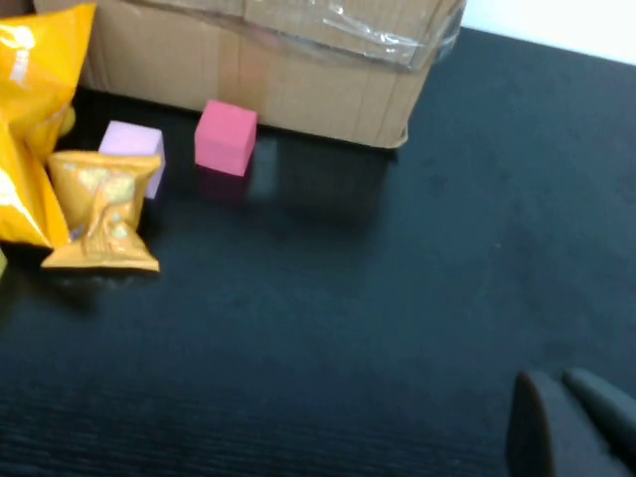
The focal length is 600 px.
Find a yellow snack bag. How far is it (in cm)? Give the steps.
Pixel: (100, 188)
Edges: (100, 267), (103, 155)
Size in the image = sqrt((103 - 100)^2 + (267 - 155)^2) = 112 px
Real size ≈ 7.2 cm
Distance = focal length * real size / size in the image = 600 * 7.2 / 112 = 38.6 cm
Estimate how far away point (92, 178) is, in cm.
37.9
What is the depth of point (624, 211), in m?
0.505
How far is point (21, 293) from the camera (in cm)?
38.2
